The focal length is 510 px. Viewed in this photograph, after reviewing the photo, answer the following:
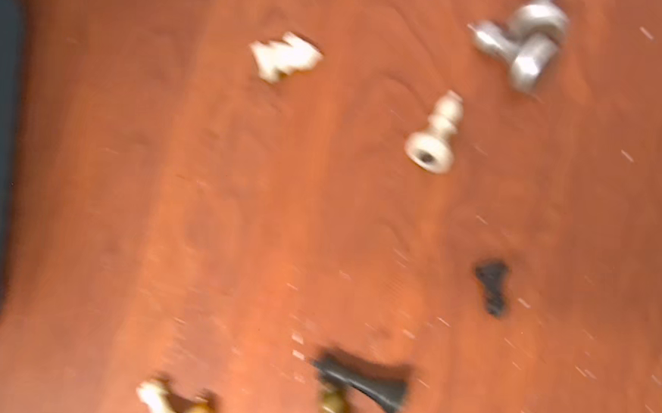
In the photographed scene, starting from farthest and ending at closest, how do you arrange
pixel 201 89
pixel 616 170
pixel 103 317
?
1. pixel 201 89
2. pixel 103 317
3. pixel 616 170

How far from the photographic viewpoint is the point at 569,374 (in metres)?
0.227

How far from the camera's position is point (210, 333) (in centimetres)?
25.9

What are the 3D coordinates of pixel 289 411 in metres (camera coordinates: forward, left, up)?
(0.244, 0.021, -0.095)

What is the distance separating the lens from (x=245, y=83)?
0.288 meters

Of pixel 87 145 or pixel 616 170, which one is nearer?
pixel 616 170

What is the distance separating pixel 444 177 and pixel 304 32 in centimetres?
10.8

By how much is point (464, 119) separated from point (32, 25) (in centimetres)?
26.1

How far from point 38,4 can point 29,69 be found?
39mm

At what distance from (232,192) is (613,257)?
19.1 centimetres

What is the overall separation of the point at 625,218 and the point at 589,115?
5.0 centimetres

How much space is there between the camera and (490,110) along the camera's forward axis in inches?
10.32

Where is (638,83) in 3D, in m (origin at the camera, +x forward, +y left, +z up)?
(0.253, -0.148, 0.054)

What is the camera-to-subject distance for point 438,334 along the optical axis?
241 millimetres

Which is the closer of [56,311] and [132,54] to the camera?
[56,311]

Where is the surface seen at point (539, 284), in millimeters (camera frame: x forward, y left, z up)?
(239, -98, -35)

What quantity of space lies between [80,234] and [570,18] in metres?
0.280

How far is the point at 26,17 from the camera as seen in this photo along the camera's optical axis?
0.321 m

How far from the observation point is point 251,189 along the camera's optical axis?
0.897 ft

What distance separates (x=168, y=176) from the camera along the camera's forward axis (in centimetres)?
28.3

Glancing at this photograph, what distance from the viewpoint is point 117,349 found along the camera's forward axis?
266mm

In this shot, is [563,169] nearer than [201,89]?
Yes

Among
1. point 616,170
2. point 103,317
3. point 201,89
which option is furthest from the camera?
point 201,89
